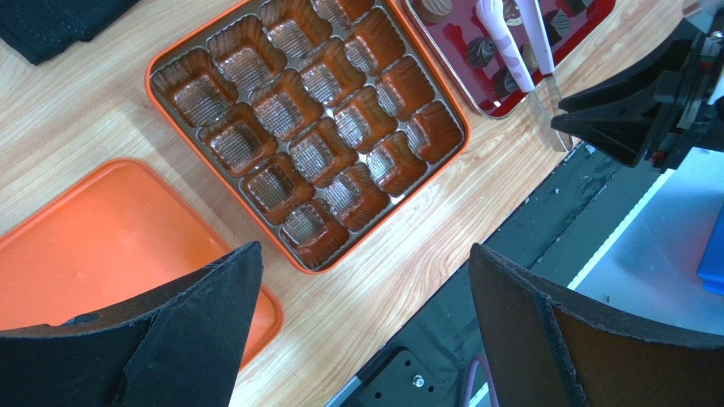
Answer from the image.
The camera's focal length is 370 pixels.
The image puts pixel x=142, y=162 at a depth of 0.277 metres.
The image puts pixel x=447, y=181 at a depth of 0.369 metres.
The image puts pixel x=60, y=43 at a depth of 0.247 metres.
The image puts pixel x=489, y=70 at a depth of 0.376 metres.
The image puts pixel x=465, y=187 at a depth of 0.376 metres.
The image puts pixel x=16, y=234 at a depth of 0.252 metres.
Measured point to point, pixel x=489, y=70 and pixel x=142, y=162 are 0.330 metres apart.
The depth of pixel x=511, y=220 is 0.397 metres.
